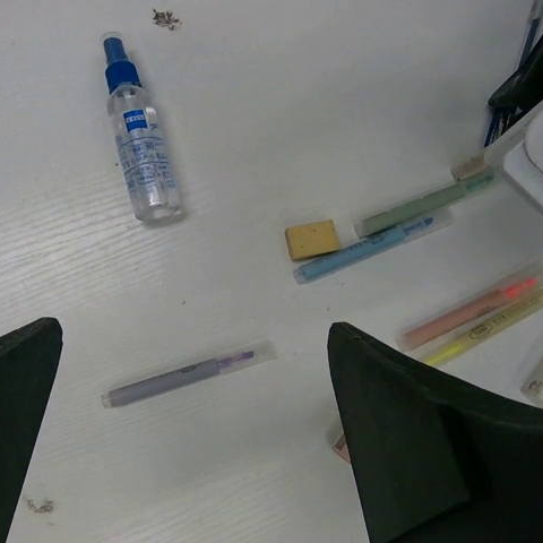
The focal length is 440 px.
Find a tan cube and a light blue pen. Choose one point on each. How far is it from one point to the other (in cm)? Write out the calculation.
Tan cube: at (309, 240), depth ~ 30.2 cm
Light blue pen: at (410, 231), depth ~ 30.8 cm
Difference in the image plane ~ 7.2 cm
Depth difference = 30.8 - 30.2 = 0.6 cm
Straight-line distance = sqrt(difference in the image plane**2 + depth difference**2) = sqrt(7.2**2 + 0.6**2) = 7.2 cm
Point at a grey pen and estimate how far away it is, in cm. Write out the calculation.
Pixel: (241, 359)
Edges: (102, 401), (272, 349)
Size in the image = sqrt((272 - 102)**2 + (401 - 349)**2) = 178 px
Actual size ~ 12.1 cm
Distance = focal length * actual size / size in the image = 440 * 12.1 / 178 = 29.9 cm
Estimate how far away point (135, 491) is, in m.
0.296
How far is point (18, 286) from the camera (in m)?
0.308
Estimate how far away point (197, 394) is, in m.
0.303
